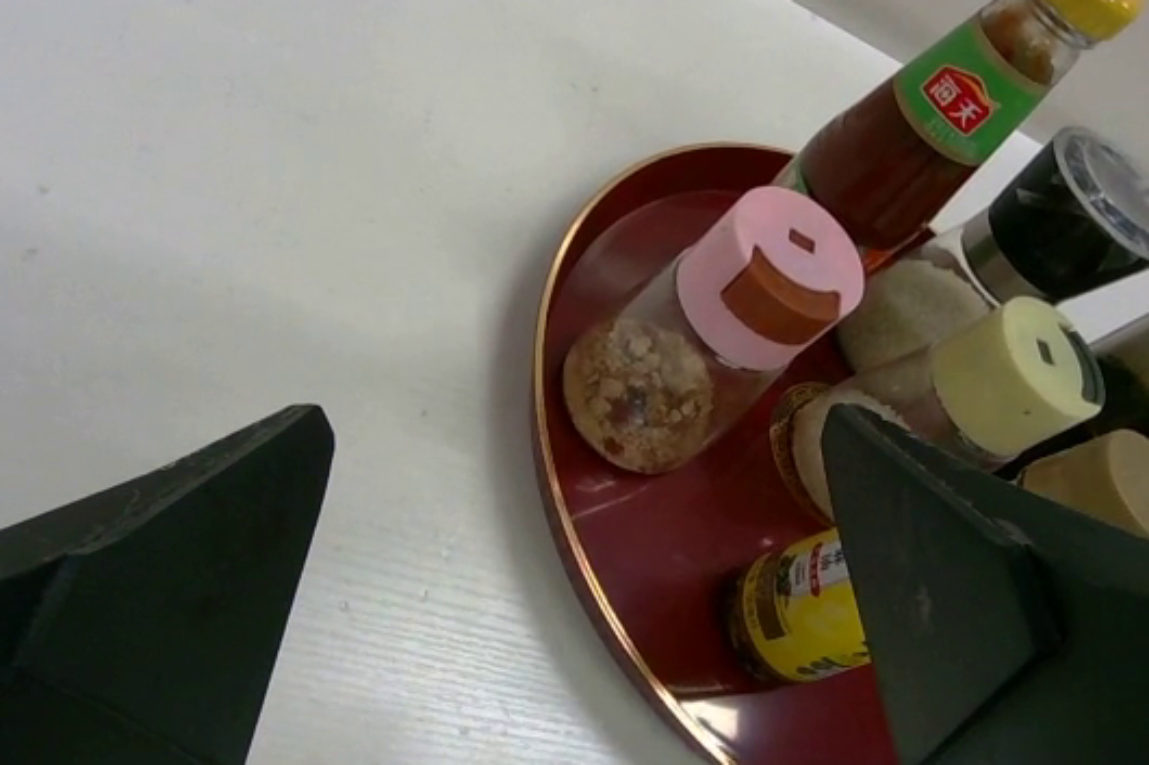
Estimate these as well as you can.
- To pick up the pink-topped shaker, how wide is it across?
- 49 mm
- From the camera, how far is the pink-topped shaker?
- 271 mm
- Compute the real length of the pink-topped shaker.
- 114 mm
